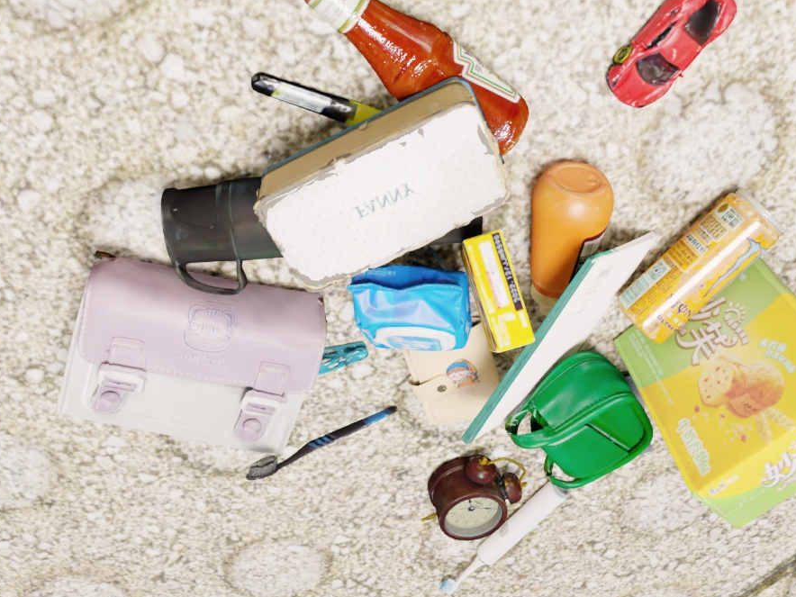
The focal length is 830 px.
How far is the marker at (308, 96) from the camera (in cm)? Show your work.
Opposite edges: (251, 79), (371, 116)
Real span across the view ≈ 9.6 cm
Apparent span = sqrt((371 - 251)^2 + (116 - 79)^2) = 126 px
Depth = focal length * real span / apparent span = 830 * 9.6 / 126 = 63.2 cm
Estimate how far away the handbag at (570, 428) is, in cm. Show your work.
Opposite edges: (544, 469), (630, 387)
Real span across the view ≈ 11.4 cm
Apparent span = sqrt((630 - 544)^2 + (469 - 387)^2) = 119 px
Depth = focal length * real span / apparent span = 830 * 11.4 / 119 = 79.5 cm
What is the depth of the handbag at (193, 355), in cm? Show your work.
Opposite edges: (72, 333), (316, 378)
Real span across the view ≈ 21.2 cm
Apparent span = sqrt((316 - 72)^2 + (378 - 333)^2) = 248 px
Depth = focal length * real span / apparent span = 830 * 21.2 / 248 = 71.0 cm
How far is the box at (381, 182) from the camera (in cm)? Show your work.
Opposite edges: (273, 241), (492, 134)
Real span across the view ≈ 17.0 cm
Apparent span = sqrt((492 - 273)^2 + (241 - 134)^2) = 244 px
Depth = focal length * real span / apparent span = 830 * 17.0 / 244 = 57.8 cm
